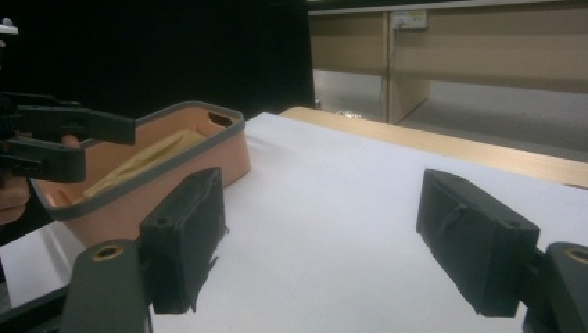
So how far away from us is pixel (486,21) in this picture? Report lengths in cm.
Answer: Estimated at 136 centimeters.
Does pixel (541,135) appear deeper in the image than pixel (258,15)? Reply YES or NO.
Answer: YES
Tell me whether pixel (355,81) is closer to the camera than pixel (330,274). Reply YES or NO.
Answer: NO
